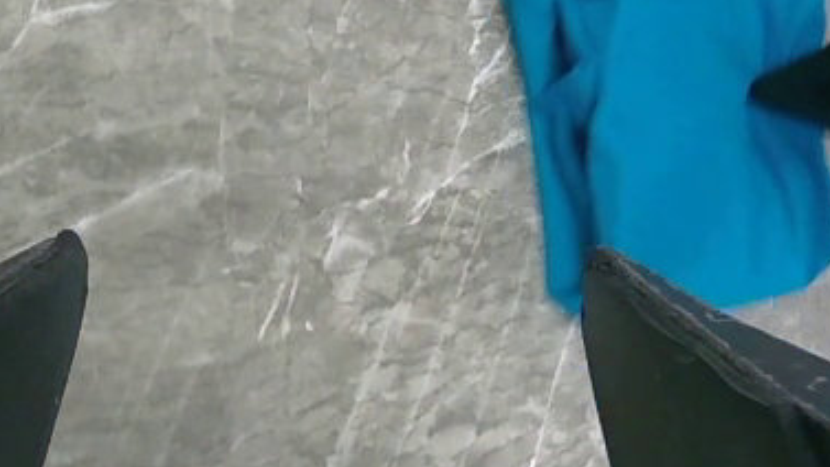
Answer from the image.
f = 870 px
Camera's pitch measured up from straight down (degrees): 37
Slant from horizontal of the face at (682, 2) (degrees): 1
